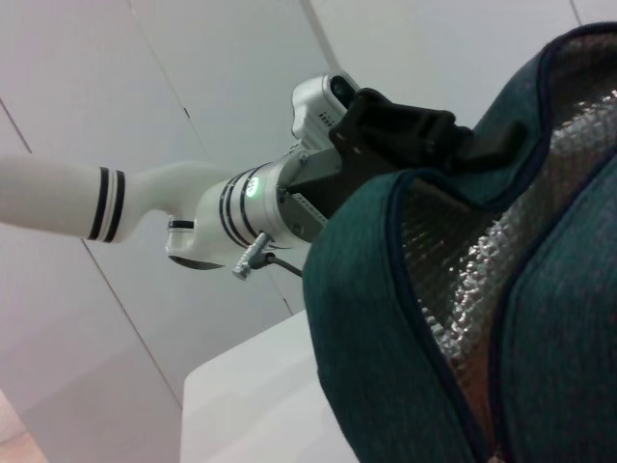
[request] distance the spot at pixel (264, 94) and the spot at pixel (82, 345)
(in metres) Tell me briefly.
[reply] Close to 0.77 metres.
[request] how far away is the spot at pixel (41, 26) from the camera in this shot
(in metres) Tell me briefly.
[reply] Roughly 1.35 metres from the viewpoint.
[request] Kindly provide the distance between the spot at pixel (41, 26) and the spot at pixel (139, 413). (in metres) Tell me briefly.
[reply] My estimate is 0.96 metres.
[request] For this image, is the spot at pixel (76, 70) less than 2.9 metres away from the camera?
[reply] Yes
[request] The spot at pixel (82, 345) — depth, in metres? Tell me briefly.
[reply] 1.46 metres or so.
